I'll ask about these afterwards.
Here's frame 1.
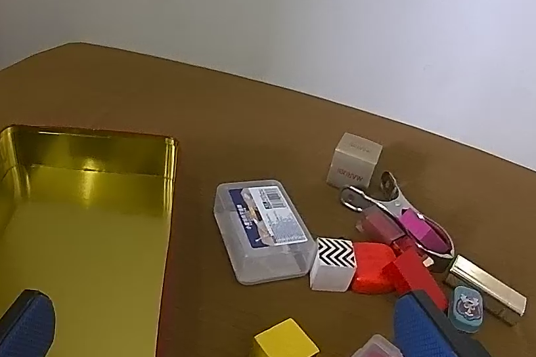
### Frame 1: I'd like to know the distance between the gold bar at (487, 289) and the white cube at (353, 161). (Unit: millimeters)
174 mm.

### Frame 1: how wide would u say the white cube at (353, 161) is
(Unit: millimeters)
46 mm.

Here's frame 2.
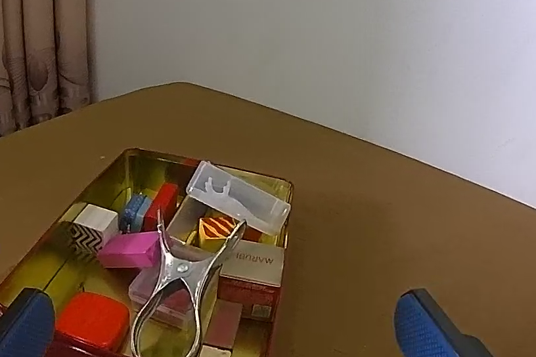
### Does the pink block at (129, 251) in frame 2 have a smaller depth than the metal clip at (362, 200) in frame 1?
Yes.

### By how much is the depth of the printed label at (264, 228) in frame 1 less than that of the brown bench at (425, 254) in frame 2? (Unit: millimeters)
96 mm.

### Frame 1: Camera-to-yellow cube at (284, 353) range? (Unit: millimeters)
215 mm.

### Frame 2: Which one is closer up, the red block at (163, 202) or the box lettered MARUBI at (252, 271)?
The box lettered MARUBI.

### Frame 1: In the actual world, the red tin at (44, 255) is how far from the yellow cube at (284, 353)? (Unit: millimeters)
194 mm.

